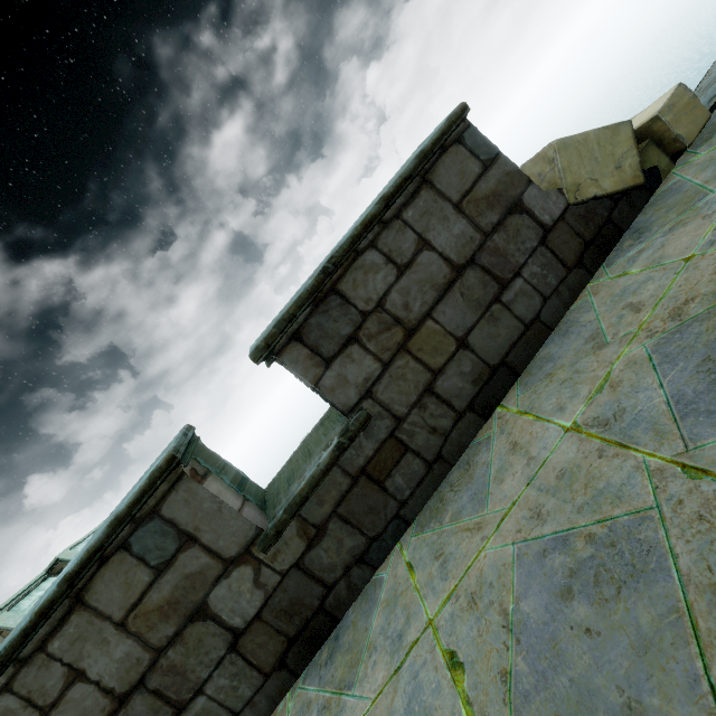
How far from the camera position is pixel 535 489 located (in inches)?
71.9

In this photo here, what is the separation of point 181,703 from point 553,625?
96.5 inches

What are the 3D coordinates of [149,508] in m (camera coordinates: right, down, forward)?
(-1.34, 0.97, 2.30)

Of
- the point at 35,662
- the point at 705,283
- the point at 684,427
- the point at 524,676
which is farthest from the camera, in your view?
the point at 35,662

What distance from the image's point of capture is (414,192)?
8.50 feet

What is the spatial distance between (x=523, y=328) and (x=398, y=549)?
184cm

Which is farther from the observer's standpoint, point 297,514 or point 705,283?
point 297,514

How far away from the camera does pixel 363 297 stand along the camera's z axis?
8.28 feet

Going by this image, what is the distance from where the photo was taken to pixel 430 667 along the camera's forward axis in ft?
5.36

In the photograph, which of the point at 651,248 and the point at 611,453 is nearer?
the point at 611,453

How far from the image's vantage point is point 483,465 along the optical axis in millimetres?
2316

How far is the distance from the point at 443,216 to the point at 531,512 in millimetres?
2003

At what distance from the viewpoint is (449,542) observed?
6.89 ft

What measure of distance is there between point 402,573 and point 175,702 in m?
1.69

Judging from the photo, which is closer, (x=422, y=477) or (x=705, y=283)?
(x=705, y=283)

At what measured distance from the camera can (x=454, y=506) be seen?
7.49 feet

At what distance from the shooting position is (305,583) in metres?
2.45

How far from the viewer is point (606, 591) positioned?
49.2 inches

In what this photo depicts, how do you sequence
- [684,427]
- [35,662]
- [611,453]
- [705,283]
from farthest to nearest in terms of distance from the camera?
1. [35,662]
2. [705,283]
3. [611,453]
4. [684,427]

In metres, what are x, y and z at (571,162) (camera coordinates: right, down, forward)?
(1.64, -1.50, 2.75)

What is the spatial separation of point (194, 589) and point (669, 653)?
96.5 inches

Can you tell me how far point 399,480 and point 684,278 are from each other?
6.79 ft

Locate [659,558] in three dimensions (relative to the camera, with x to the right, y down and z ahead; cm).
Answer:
(100, 67, 119)
